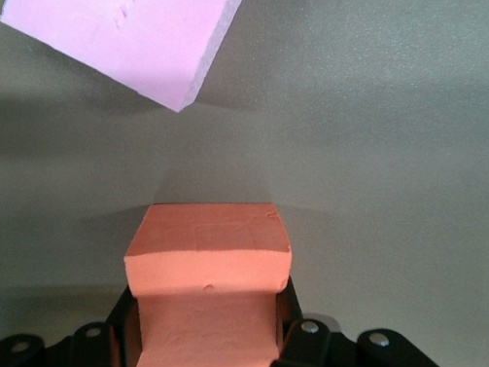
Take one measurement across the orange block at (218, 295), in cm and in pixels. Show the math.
Actual size ≈ 5.0 cm
Edge pixels: (137, 297), (274, 295)
Apparent size = √((274 − 137)² + (297 − 295)²) = 137 px
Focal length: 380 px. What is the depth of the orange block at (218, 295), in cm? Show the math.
Distance = focal length × actual size / apparent size = 380 × 5.0 / 137 = 13.9 cm
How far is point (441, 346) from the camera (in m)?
0.21
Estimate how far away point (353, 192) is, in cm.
19.0
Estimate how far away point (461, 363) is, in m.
0.21
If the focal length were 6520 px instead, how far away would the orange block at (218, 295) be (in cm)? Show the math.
Distance = focal length × actual size / apparent size = 6520 × 5.0 / 137 = 238.0 cm
